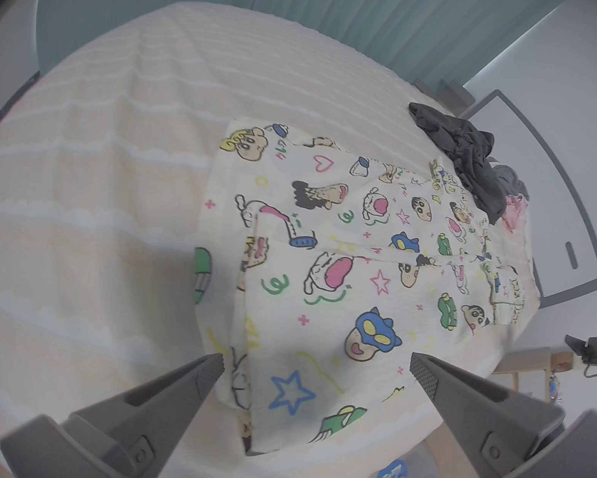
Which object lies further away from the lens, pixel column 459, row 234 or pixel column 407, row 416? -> Pixel column 459, row 234 is more distant.
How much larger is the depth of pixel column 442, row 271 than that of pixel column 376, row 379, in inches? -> 4.3 in farther.
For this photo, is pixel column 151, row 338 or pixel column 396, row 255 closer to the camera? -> Pixel column 151, row 338 is closer to the camera.
